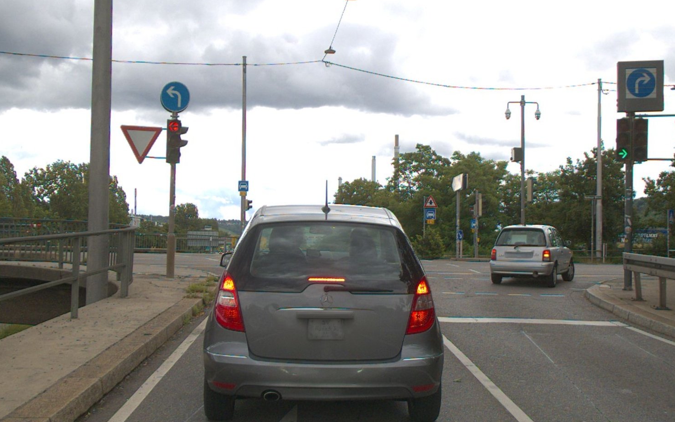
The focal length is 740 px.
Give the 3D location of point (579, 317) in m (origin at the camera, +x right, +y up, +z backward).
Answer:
(3.84, -1.62, -11.74)

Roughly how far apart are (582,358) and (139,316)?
213 inches

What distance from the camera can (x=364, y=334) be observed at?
5.02m

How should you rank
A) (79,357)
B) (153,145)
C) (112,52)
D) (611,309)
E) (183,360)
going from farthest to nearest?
1. (153,145)
2. (611,309)
3. (112,52)
4. (183,360)
5. (79,357)

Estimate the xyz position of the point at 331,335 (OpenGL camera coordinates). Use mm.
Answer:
(-42, -805, -5035)

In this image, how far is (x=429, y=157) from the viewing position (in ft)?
246

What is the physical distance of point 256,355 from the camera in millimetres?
4952

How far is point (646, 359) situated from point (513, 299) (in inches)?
239

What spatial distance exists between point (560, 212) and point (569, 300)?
39.6 m

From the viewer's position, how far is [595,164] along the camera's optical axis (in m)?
49.8

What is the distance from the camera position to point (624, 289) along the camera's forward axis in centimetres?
1532

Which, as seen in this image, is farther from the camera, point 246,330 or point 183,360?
point 183,360

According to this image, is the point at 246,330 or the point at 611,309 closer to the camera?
the point at 246,330

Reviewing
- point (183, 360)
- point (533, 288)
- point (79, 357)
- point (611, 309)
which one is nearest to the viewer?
point (79, 357)

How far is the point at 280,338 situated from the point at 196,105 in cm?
1103

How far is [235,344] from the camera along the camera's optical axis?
503cm

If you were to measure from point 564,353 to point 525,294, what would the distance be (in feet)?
23.3

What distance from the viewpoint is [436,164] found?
7222cm

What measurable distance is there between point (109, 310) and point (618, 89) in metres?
11.1

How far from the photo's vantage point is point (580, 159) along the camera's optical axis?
51157 mm

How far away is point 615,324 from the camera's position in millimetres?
11075

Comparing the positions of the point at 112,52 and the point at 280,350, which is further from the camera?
the point at 112,52

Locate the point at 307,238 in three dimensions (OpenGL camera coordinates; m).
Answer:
(-0.27, -0.23, -6.67)
